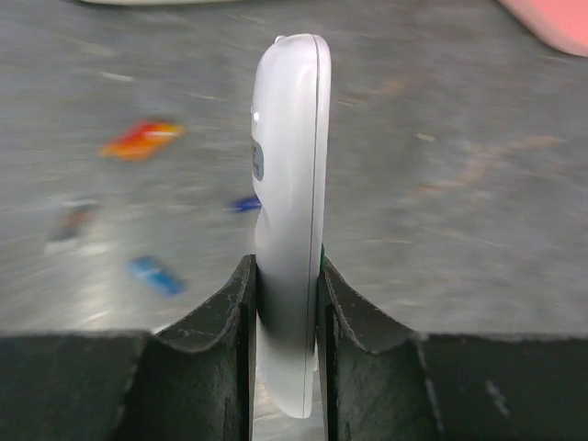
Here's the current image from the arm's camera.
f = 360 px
Looking at this photo, what's the depth of pixel [395, 167]?
=> Approx. 32.9 cm.
depth from camera for pixel [97, 148]
=> Approx. 28.1 cm.
How far is it from pixel [447, 163] over to pixel [163, 376]?
=> Approx. 34.6 cm.
what depth is pixel [163, 376] at
=> Approx. 4.4 cm.
what is distance of pixel [328, 220] to the camera
=> Approx. 31.9 cm.
